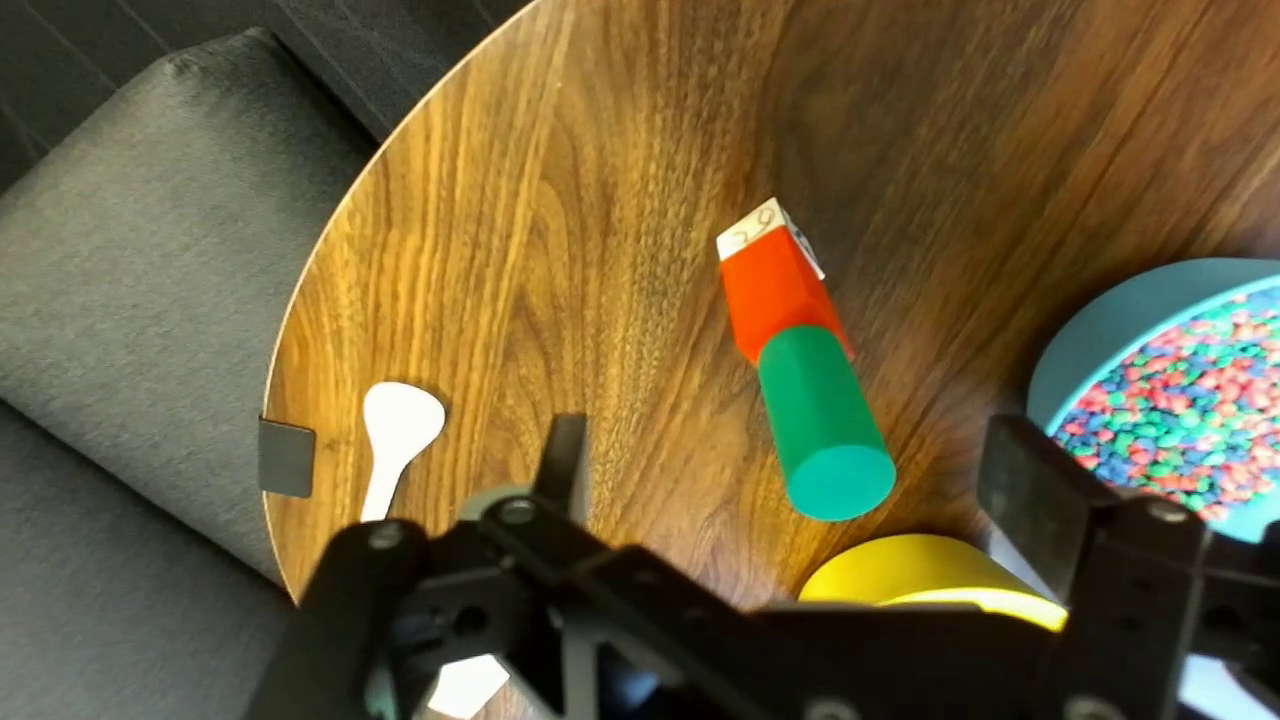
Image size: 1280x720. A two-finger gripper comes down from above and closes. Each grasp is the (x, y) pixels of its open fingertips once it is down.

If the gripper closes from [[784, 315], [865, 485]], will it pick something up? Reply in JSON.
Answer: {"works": true}

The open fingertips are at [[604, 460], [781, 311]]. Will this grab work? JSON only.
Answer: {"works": false, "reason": "misses"}

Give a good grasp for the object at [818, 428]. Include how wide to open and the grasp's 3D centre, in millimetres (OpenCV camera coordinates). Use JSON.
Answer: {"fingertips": [[733, 430], [902, 380]], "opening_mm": 51, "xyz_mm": [50, 13, 216]}

